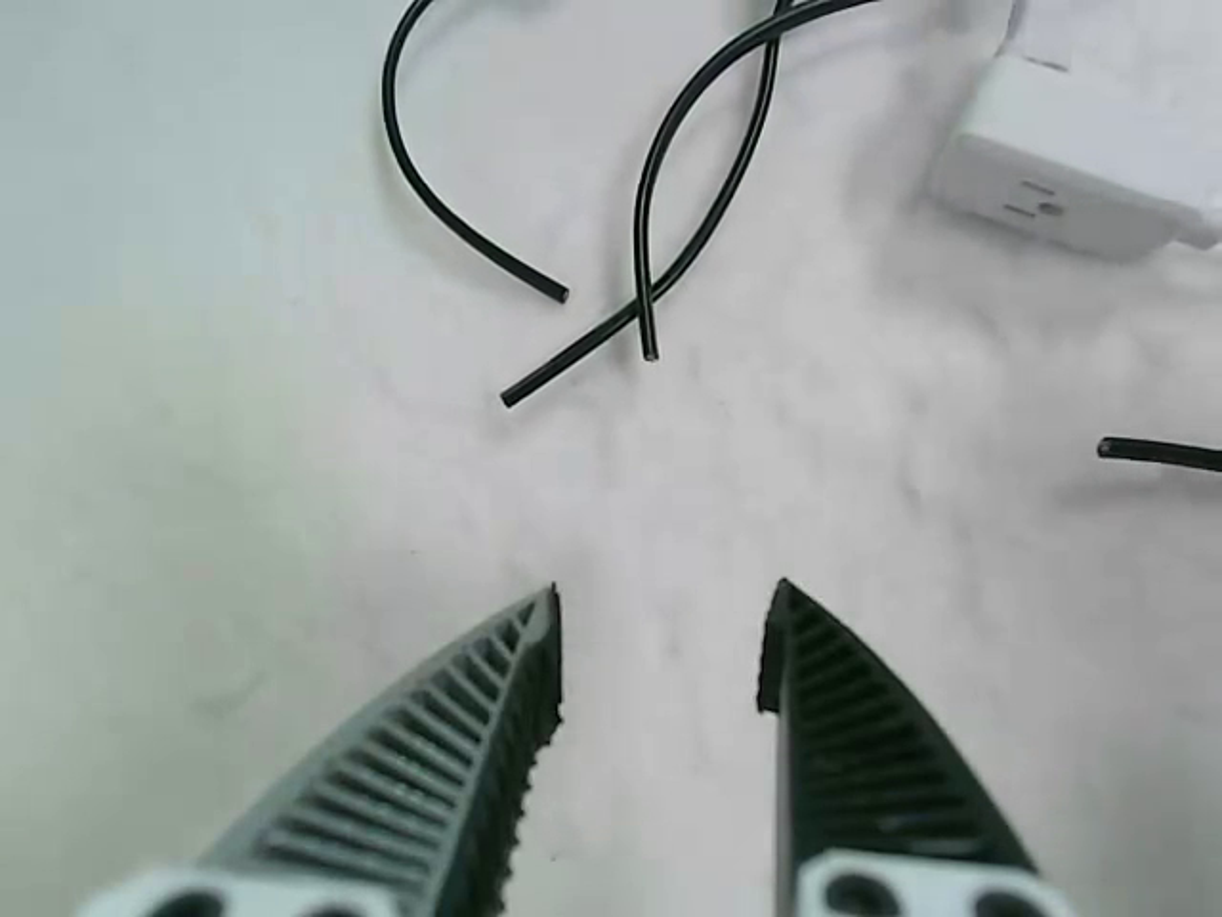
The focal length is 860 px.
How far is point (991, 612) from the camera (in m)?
0.17
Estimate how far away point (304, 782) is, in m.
0.09
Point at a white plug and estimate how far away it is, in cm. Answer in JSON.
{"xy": [1058, 157], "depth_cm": 16.4}
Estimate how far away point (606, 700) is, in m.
0.18
